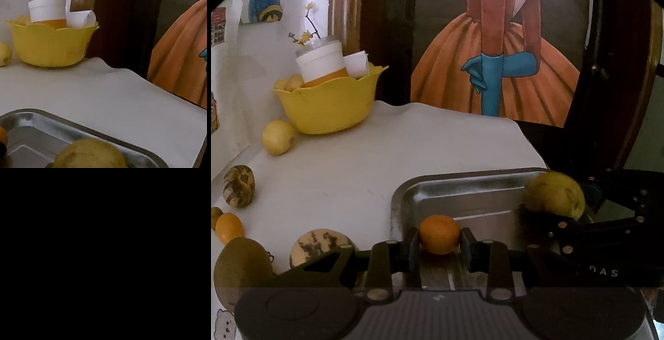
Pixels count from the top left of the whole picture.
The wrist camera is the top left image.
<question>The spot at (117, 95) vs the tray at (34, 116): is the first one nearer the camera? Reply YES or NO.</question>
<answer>NO</answer>
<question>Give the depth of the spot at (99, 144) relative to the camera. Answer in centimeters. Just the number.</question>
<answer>11.7</answer>
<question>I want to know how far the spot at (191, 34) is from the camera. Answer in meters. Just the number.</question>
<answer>0.580</answer>
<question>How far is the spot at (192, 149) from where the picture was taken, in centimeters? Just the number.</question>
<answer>24.5</answer>
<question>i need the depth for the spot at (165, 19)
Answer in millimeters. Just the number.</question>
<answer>618</answer>
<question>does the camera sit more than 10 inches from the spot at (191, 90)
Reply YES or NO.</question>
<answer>YES</answer>
